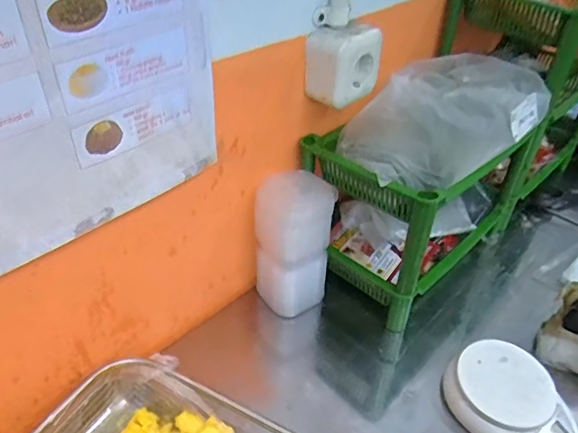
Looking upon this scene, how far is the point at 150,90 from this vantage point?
17.33 inches

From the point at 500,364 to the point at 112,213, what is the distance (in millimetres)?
456

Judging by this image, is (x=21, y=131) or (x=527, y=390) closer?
(x=21, y=131)

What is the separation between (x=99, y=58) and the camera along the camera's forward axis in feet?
1.277

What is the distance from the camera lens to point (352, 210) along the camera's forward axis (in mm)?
746

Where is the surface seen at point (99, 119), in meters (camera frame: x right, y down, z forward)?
(-0.157, -0.080, 0.415)

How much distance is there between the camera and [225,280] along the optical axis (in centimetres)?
66.2

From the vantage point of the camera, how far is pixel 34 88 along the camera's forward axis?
0.363m

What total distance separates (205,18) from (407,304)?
409mm

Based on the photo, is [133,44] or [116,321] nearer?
[133,44]

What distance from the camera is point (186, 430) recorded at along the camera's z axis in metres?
0.494

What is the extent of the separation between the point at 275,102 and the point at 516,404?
0.427 meters

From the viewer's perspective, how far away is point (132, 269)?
0.526 metres

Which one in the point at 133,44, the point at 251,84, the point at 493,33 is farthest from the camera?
the point at 493,33

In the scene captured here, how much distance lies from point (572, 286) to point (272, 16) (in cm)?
48.4

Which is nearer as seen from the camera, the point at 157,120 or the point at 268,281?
the point at 157,120

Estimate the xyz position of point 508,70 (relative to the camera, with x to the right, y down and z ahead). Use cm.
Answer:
(29.0, -19.3, 66.4)

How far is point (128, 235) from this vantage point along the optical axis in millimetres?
498

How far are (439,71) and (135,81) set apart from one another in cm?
45.4

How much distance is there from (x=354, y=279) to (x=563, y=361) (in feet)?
0.874

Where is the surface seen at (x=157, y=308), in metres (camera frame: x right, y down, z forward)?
(-0.154, 0.108, 0.590)

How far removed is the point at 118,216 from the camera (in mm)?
473

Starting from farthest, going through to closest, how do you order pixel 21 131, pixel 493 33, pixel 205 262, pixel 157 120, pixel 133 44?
pixel 493 33, pixel 205 262, pixel 157 120, pixel 133 44, pixel 21 131
